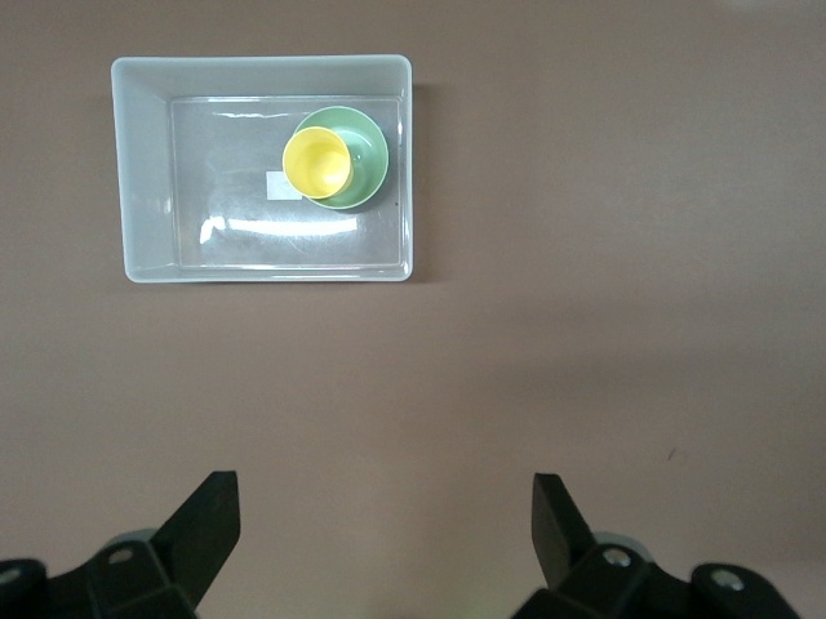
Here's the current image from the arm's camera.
Q: What translation vector, in m, points from the camera to the yellow cup? Axes: x right, y down, z forward.
A: [-0.110, -0.168, 0.546]
